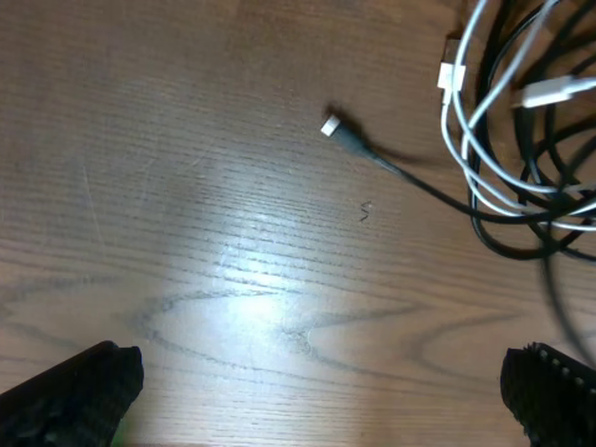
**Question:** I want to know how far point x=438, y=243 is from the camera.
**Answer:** 10.8 in

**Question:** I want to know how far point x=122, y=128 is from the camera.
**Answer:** 8.9 in

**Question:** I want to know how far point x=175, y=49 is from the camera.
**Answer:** 8.3 in

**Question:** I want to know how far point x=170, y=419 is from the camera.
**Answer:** 13.0 in

